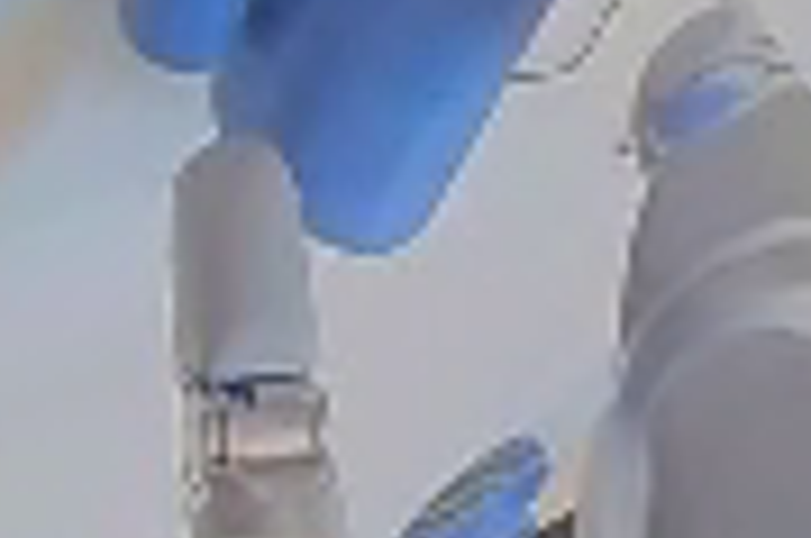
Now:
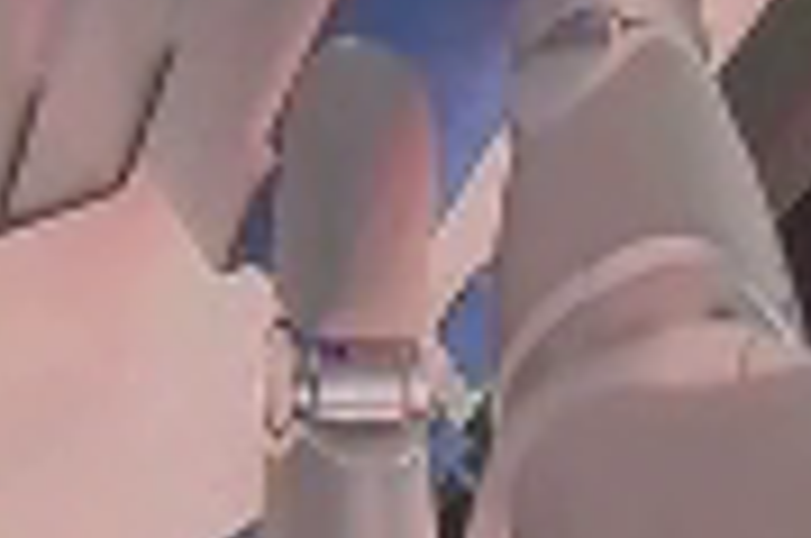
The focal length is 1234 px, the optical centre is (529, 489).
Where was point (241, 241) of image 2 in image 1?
[656, 104]
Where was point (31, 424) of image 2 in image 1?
[434, 256]
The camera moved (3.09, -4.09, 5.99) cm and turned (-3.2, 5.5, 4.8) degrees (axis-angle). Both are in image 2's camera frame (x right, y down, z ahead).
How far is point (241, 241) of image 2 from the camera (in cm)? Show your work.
In image 1: (656, 104)
Lens distortion: too large to triangulate
Estimated depth ≈ 14.1 cm
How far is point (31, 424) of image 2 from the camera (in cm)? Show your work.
In image 1: (434, 256)
Lens distortion: too large to triangulate
Estimated depth ≈ 18.3 cm
